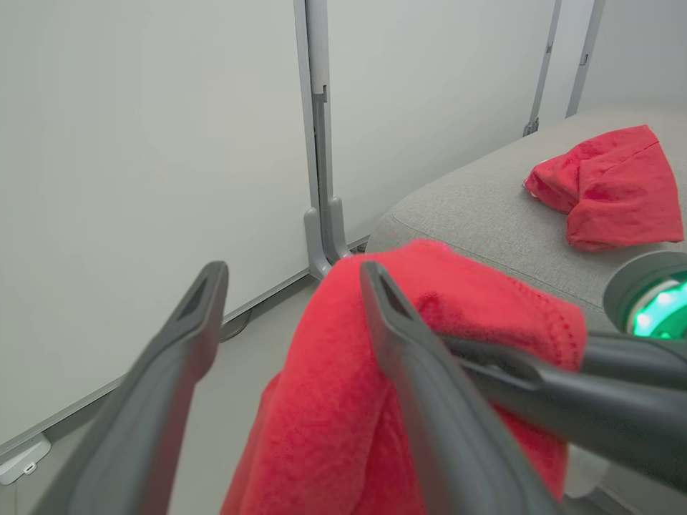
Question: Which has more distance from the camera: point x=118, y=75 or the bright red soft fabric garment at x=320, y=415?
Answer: Point x=118, y=75.

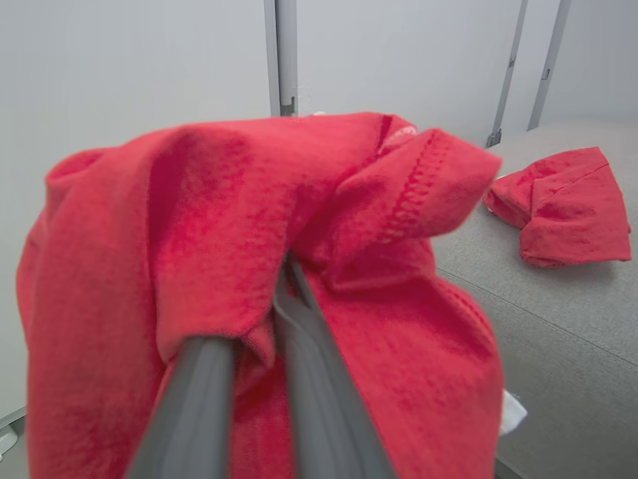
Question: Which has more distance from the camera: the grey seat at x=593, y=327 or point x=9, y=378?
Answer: Point x=9, y=378.

